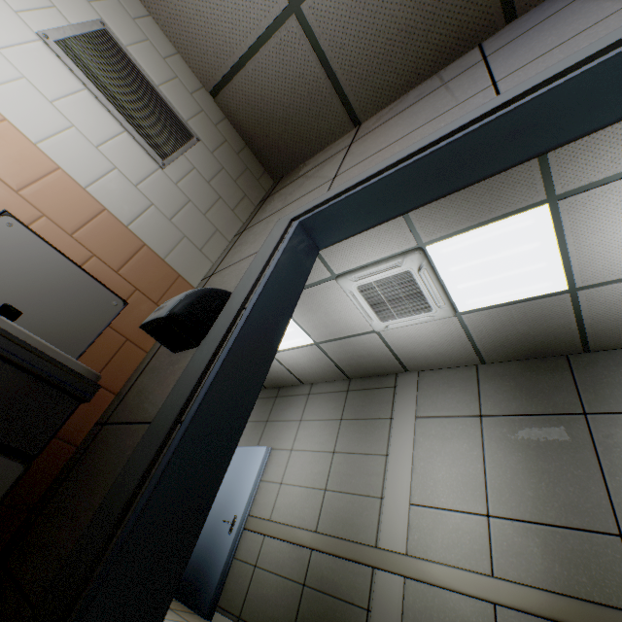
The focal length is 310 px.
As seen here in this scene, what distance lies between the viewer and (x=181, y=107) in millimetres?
2219

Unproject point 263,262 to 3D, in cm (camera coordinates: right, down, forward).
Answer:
(-22, -23, 146)

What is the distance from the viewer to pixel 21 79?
1.49 meters

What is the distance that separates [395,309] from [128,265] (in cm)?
273

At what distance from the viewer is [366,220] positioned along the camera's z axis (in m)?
1.52

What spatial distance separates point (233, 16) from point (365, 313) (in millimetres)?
2872

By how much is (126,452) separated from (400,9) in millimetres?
2642

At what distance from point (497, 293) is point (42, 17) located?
12.5 ft

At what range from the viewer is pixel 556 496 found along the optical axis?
9.02ft

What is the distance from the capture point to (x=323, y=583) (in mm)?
3369

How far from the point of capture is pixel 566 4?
1.42m

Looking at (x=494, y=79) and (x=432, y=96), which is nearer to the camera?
(x=494, y=79)

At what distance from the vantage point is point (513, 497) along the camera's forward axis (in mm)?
2916

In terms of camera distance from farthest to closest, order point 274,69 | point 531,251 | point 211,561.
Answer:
point 211,561 → point 531,251 → point 274,69

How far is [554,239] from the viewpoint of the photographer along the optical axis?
2.56m

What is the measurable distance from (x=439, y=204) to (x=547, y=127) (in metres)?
1.58

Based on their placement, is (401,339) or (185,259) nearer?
(185,259)

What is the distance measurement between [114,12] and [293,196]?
1.60 meters

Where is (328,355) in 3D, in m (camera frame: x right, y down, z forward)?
(0.28, 0.68, 4.77)

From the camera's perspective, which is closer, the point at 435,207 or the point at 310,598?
the point at 435,207

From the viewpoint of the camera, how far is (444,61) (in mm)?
1943

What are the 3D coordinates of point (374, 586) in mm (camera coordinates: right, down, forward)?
(627, 2715, 3064)

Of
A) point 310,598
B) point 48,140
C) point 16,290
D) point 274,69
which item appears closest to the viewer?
point 16,290
